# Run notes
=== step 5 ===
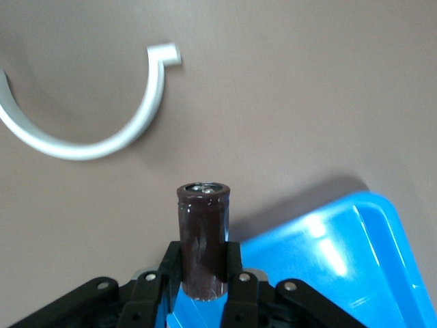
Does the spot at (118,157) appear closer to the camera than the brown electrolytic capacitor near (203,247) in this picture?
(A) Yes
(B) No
B

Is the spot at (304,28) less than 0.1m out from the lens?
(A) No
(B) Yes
A

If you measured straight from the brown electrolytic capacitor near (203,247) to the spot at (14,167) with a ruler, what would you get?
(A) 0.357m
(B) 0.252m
B

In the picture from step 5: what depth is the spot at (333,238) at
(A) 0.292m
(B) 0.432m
A

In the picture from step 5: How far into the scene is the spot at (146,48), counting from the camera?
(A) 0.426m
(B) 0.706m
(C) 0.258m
C

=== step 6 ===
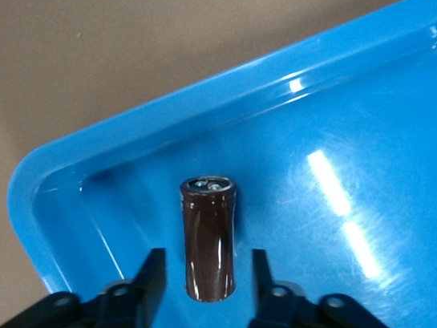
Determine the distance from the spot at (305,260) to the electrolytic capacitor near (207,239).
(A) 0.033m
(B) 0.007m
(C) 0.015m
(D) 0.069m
D

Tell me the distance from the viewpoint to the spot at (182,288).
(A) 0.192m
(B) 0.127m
A

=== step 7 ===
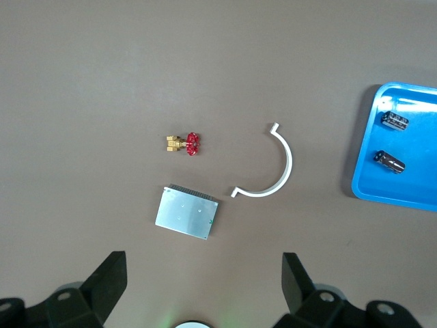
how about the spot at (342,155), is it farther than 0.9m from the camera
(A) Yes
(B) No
B

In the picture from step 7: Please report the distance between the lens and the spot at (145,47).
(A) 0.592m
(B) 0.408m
A

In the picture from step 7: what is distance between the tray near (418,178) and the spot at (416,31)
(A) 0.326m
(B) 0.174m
A

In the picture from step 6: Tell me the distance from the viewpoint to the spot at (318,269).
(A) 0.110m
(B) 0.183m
B

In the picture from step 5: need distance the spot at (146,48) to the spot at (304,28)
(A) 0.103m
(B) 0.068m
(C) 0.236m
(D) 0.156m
D

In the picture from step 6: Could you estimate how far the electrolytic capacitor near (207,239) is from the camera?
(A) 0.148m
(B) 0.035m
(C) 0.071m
A

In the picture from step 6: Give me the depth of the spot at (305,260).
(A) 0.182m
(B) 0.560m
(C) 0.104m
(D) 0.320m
A

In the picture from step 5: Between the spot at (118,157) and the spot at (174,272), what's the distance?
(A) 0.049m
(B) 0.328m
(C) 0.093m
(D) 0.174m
D

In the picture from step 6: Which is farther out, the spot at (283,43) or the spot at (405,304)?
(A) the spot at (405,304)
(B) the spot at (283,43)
A

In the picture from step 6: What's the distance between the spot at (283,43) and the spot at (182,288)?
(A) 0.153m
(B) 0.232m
A

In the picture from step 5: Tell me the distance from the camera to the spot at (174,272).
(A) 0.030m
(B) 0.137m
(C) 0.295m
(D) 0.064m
B

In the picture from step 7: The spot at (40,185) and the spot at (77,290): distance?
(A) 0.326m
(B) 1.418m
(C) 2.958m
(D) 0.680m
D

